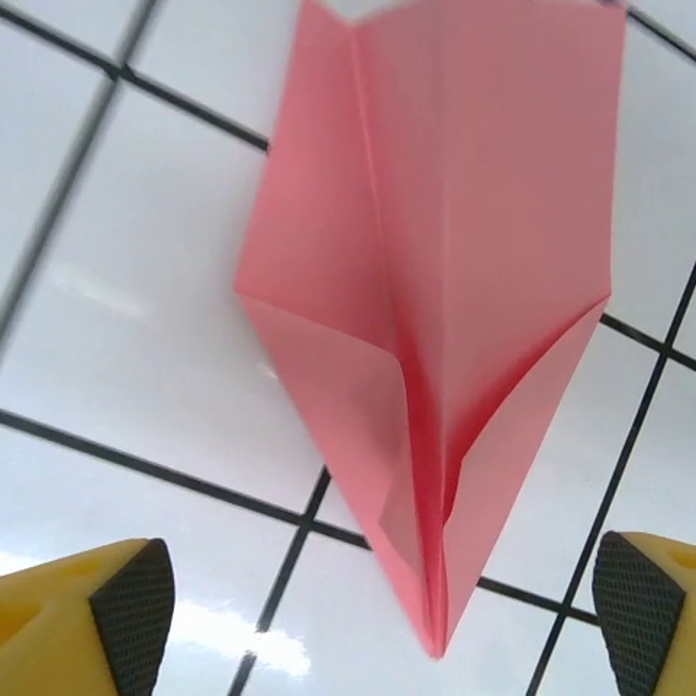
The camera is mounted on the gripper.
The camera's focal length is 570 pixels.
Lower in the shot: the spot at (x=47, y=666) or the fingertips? The spot at (x=47, y=666) is lower in the shot.
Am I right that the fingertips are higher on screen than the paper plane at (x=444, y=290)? No.
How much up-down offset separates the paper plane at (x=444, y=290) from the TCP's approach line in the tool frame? The up/down move of the end effector in its own frame that lines it up with the paper plane at (x=444, y=290) is 1.1 centimeters up.
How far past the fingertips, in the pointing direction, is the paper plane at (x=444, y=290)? To be level with the paper plane at (x=444, y=290), the gripper must still advance 9.9 centimeters.
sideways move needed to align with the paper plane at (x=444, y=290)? The lateral move that lines the hand up with the paper plane at (x=444, y=290) is 2.0 centimeters to the right.
